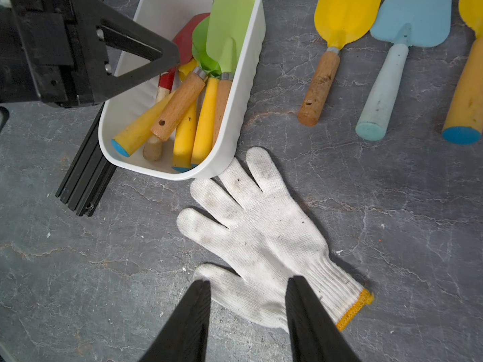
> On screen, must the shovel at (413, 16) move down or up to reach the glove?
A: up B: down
B
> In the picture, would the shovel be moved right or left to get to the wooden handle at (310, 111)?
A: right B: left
B
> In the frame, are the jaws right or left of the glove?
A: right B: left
B
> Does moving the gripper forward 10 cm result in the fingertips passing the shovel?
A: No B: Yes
A
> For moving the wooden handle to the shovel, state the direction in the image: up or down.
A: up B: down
A
